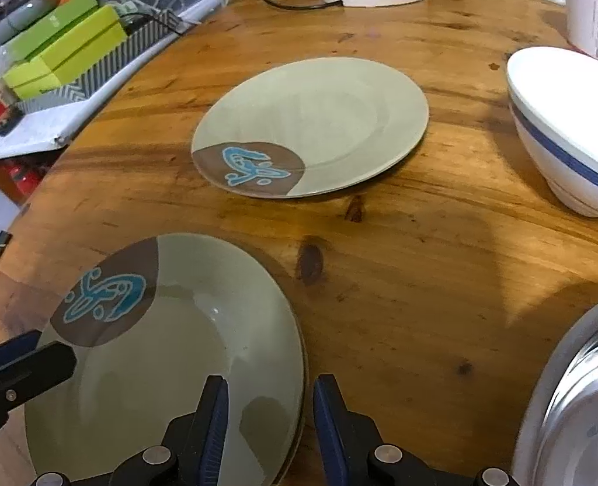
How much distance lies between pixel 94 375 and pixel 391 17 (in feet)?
1.38

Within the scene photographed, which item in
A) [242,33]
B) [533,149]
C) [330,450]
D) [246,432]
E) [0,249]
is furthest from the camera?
[242,33]

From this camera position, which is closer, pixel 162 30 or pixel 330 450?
pixel 330 450

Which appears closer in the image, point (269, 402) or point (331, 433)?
point (331, 433)

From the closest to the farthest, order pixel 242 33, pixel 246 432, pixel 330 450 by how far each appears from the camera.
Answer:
pixel 330 450 → pixel 246 432 → pixel 242 33

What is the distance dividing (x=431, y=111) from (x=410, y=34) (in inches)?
5.63

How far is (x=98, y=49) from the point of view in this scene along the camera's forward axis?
442mm

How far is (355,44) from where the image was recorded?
0.30m

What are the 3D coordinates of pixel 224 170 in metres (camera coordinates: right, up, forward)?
(-0.041, 0.042, 0.199)

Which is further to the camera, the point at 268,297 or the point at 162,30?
the point at 162,30

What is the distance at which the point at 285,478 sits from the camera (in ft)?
0.39

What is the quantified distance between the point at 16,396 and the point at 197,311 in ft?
0.30

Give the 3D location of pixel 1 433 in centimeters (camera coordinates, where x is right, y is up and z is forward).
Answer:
(-19.8, -12.0, 15.2)

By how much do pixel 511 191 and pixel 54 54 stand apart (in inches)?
22.41

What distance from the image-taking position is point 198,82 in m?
0.33

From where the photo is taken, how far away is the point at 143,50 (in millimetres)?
479

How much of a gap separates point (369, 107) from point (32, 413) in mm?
261

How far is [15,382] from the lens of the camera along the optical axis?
0.11 meters

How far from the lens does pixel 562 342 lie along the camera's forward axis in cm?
8.7

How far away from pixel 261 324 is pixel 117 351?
77mm

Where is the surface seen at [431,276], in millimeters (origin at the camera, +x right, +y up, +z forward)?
(60, -14, 154)

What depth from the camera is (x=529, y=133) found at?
13.0 centimetres

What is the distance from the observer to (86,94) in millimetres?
419
